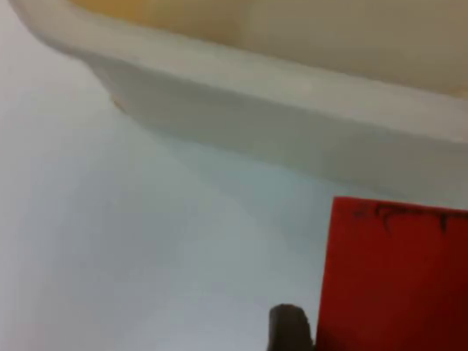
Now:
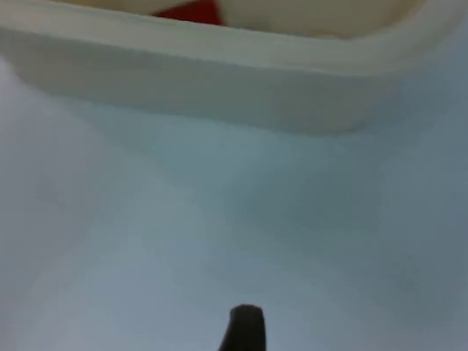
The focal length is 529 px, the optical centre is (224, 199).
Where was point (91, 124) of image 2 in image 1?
[225, 172]
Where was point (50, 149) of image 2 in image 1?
[176, 192]
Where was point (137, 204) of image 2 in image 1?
[265, 271]
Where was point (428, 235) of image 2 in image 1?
out of view
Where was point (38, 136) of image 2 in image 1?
[165, 175]
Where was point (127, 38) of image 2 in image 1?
[327, 99]
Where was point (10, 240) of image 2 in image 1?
[119, 288]
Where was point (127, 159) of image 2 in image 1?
[260, 218]
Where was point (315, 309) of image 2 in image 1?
out of view
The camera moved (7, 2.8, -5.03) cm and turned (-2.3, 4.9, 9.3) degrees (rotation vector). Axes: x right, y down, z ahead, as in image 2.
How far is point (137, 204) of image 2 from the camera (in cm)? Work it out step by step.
Same point in image 1: (265, 271)
Lens distortion: small
With the camera's turn undone = (265, 271) rotated by (2.3, -4.9, -9.3) degrees = (229, 245)
Disparity in x = 229 − 137 = 92 px
Pixels from centre = 229 − 224 = 5 px
Depth = (focal length × move right − pixels from centre × move ahead) ÷ disparity = (529 × 7 − 5 × (-5.03)) ÷ 92 = (3703 − (-25.15)) ÷ 92 = 3728.15 ÷ 92 = 40.5 cm
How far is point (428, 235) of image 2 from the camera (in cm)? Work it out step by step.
Same point in image 1: out of view, so can't triangulate
Depth by eye ≈ 38.6 cm
